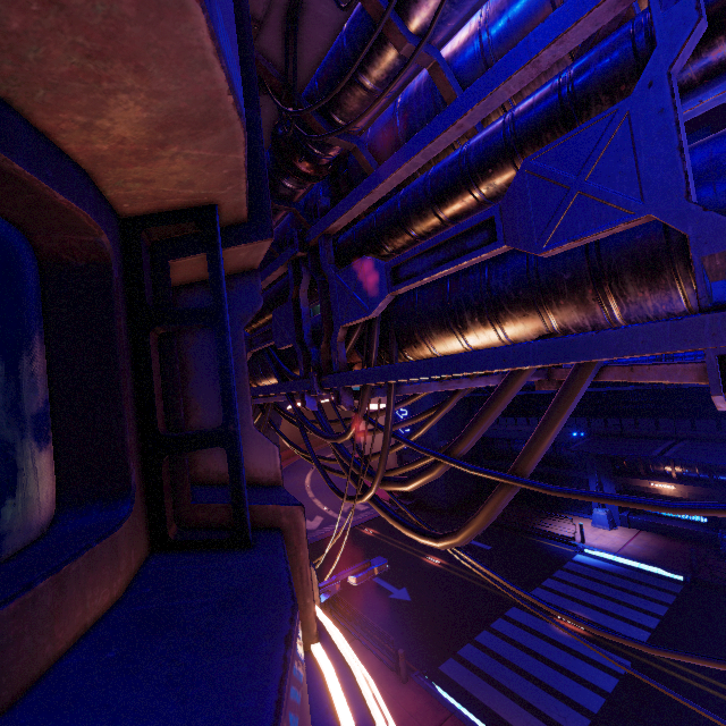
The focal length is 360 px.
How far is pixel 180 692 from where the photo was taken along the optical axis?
2.76 feet

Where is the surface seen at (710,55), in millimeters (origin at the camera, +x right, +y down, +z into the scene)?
(2151, -1906, 2246)

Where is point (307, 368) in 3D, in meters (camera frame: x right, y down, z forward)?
(-0.90, 0.08, 5.92)

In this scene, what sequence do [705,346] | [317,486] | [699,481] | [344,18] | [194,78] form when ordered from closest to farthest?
[194,78]
[705,346]
[344,18]
[699,481]
[317,486]

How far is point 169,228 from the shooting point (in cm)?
165

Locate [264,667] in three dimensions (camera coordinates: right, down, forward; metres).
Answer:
(-0.26, 0.80, 0.95)

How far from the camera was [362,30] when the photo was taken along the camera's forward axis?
12.7 ft

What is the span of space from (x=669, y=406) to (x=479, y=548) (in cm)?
1346

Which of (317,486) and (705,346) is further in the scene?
(317,486)

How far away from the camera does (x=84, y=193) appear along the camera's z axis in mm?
1191

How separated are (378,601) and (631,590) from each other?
11695 mm

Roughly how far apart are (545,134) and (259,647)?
3.79 meters

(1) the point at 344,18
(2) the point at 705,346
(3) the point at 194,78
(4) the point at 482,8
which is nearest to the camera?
(3) the point at 194,78

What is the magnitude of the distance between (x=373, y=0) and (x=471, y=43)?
1.20 meters

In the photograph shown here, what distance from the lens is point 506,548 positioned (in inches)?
856

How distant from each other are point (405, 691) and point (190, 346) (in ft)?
51.0

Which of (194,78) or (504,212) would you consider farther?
(504,212)

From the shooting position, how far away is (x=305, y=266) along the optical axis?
572cm

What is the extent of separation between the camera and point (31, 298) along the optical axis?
1250 millimetres

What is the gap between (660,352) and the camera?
2.10 metres

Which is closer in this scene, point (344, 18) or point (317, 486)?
point (344, 18)

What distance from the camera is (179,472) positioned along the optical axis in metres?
1.78

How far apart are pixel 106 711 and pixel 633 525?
28.5 m
